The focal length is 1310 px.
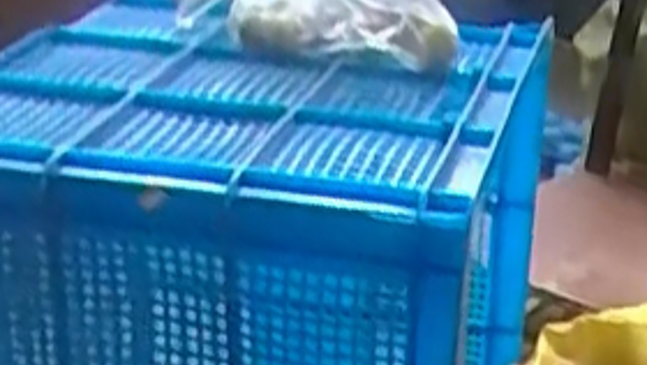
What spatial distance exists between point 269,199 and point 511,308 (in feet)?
2.02

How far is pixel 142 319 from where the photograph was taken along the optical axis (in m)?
1.05

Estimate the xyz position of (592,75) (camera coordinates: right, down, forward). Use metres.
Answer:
(0.387, -0.156, 1.871)

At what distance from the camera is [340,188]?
0.97m

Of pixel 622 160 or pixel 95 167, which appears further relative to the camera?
pixel 622 160

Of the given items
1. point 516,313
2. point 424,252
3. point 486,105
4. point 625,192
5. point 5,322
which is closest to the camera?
point 424,252

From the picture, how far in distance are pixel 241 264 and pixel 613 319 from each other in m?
0.47

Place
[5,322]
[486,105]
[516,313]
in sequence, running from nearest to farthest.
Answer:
[5,322], [486,105], [516,313]

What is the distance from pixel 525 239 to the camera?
1536 millimetres

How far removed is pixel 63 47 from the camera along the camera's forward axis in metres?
1.29

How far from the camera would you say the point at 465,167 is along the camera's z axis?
1.08 meters

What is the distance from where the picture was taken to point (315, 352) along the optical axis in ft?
3.35

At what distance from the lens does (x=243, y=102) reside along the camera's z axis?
1.16 m

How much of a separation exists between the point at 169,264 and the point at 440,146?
0.24m

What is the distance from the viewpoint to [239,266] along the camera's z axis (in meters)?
1.00

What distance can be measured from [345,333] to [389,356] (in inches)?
1.50

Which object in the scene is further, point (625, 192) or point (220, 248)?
point (625, 192)

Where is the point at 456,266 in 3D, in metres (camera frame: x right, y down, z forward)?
(0.098, 0.062, 0.966)

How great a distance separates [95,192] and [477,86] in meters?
0.36

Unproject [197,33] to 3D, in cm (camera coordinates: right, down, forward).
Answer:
(-12.2, -14.5, 130.8)

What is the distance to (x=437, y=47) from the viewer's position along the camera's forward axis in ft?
3.98

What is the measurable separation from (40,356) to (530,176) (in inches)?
25.42

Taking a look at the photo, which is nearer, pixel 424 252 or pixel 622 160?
pixel 424 252
